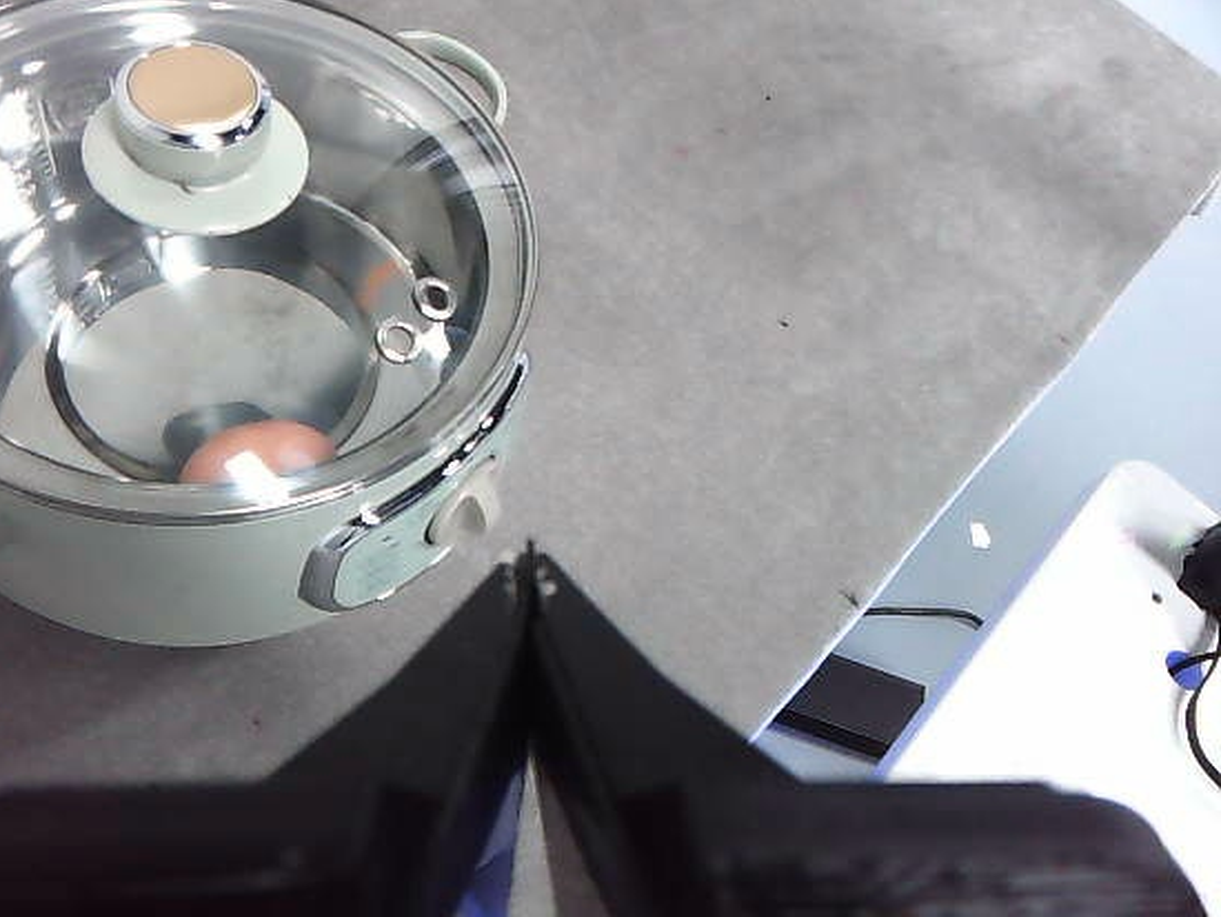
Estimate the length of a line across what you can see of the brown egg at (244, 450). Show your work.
Real span ≈ 5.4 cm
Edge pixels: (186, 460), (329, 438)
Span in the image = √((329 − 186)² + (460 − 438)²) = 145 px
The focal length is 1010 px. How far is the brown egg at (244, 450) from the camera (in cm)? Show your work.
Distance = focal length × real span / span in the image = 1010 × 5.4 / 145 = 37.6 cm
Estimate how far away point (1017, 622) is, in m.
0.493
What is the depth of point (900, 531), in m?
0.512
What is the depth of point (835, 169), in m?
0.648
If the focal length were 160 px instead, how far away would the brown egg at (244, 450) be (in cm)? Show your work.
Distance = focal length × real span / span in the image = 160 × 5.4 / 145 = 6.0 cm
